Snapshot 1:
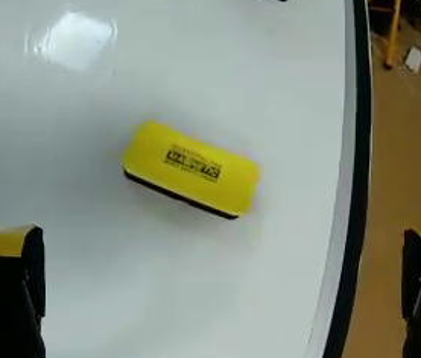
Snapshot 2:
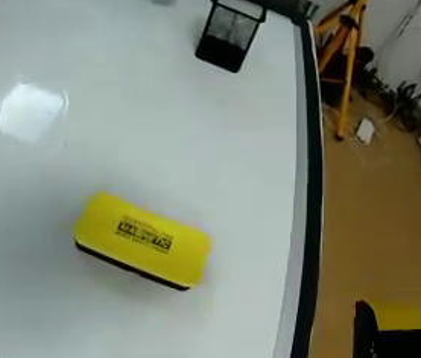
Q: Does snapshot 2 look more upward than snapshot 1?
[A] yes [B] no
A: A
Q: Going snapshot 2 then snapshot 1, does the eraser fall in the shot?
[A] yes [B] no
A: B
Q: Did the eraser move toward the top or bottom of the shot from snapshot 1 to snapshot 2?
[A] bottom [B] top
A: A
